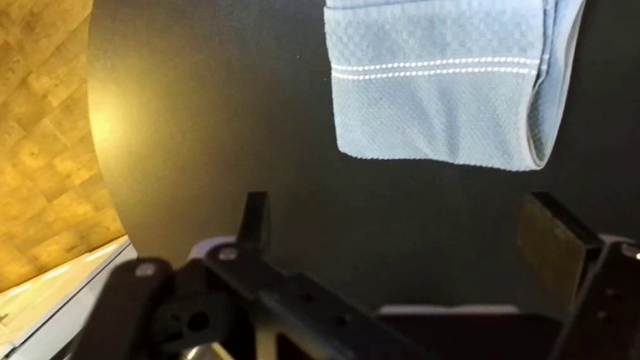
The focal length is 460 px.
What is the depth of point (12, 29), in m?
1.735
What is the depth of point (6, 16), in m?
1.716
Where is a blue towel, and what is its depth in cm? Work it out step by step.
Position in the image: (450, 46)
Edges: (329, 53), (569, 73)
Apparent span = √((569 - 329)² + (73 - 53)²) = 241 px
Actual span ≈ 21.3 cm
Distance from the camera = focal length · actual span / apparent span = 460 · 21.3 / 241 = 40.7 cm
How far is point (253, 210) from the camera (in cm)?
14.1
